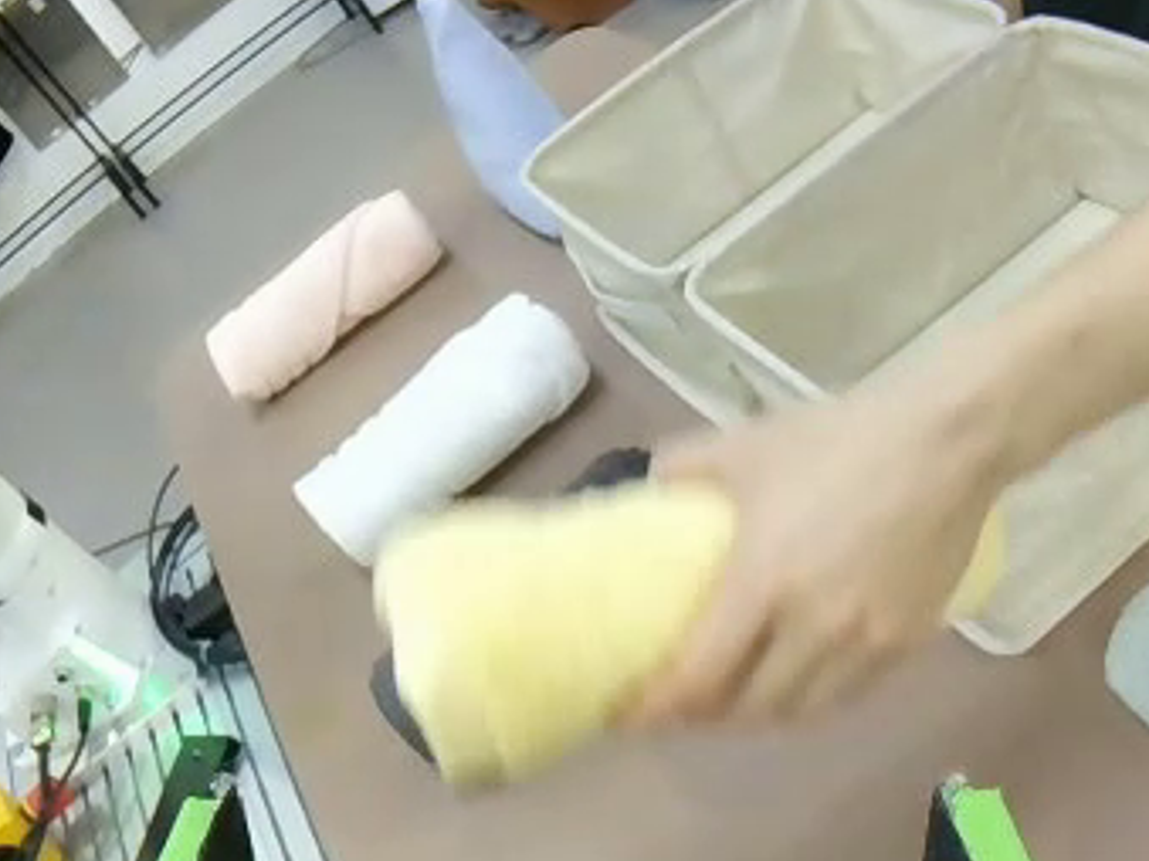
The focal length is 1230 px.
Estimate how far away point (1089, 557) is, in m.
0.547
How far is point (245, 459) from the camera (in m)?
1.022
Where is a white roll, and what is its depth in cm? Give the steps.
Pixel: (506, 374)
Opposite edges: (318, 525), (567, 326)
Apparent size = √((567 − 318)² + (525 − 326)²) = 319 px
Physical size ≈ 21.0 cm
Depth = focal length × physical size / apparent size = 1230 × 21.0 / 319 = 81.0 cm
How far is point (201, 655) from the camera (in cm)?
109.5
